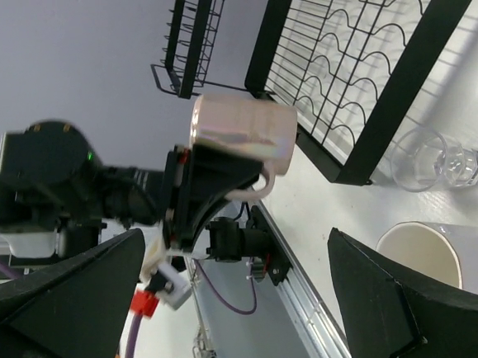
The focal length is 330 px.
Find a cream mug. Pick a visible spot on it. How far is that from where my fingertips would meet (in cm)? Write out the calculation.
Where the fingertips would meet: pixel (235, 236), depth ~ 14.9 cm
Cream mug: pixel (250, 128), depth ~ 33.9 cm
Forward = object depth - fingertip depth = 33.9 - 14.9 = 19.0 cm
Right of the fingertips ~ 0.9 cm
Down from the fingertips ~ -9.0 cm
Distance = sqrt(forward**2 + right**2 + down**2) = sqrt(19.0**2 + 0.9**2 + (-9.0)**2) = 21.0 cm
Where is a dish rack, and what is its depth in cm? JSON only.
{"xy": [351, 62], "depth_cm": 51.0}
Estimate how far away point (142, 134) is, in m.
0.798
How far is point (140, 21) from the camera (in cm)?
66.3
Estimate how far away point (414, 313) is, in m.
0.074
